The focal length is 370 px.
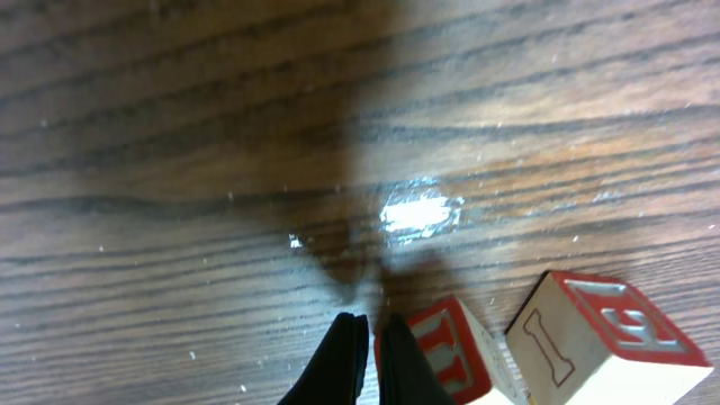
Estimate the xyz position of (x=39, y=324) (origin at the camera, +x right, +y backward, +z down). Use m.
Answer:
(-0.086, -0.097, 0.032)

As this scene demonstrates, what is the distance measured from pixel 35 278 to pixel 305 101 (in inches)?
3.16

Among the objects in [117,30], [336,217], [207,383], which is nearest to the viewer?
[117,30]

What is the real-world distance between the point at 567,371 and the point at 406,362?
53 millimetres

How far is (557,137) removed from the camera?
0.083 metres

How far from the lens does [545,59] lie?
73 millimetres

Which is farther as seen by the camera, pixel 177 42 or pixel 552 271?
pixel 552 271

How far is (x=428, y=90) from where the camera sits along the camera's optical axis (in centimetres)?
7.4

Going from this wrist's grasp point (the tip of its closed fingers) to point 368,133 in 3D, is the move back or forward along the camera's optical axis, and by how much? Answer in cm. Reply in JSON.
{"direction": "back", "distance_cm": 1.7}

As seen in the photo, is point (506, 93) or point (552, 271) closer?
point (506, 93)

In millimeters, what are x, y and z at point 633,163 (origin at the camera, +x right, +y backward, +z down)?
(68, -90, -10)

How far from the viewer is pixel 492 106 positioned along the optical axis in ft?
0.255

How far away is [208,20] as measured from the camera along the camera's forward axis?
0.064 m

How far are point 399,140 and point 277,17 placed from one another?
3.4 centimetres

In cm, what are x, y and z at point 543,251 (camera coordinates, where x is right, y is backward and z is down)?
(5.1, -10.2, 1.4)

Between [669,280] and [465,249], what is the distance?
73 millimetres

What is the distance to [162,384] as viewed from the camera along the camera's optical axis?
0.116m

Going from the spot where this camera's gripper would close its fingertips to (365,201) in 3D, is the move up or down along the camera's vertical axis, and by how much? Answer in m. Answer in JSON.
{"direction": "up", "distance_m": 0.034}

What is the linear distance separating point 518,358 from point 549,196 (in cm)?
5.3

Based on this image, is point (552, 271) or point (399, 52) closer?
point (399, 52)

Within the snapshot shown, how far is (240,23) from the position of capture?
0.064m

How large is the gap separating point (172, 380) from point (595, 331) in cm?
12.3

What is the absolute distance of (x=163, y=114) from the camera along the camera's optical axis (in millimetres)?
71

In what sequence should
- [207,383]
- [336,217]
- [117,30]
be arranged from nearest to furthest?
[117,30], [336,217], [207,383]

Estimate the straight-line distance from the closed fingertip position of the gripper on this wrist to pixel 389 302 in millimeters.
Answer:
15

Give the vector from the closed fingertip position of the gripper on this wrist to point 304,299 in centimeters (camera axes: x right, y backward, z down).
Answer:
(-1.5, -0.7, -0.7)

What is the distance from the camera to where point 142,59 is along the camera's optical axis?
6.6 cm
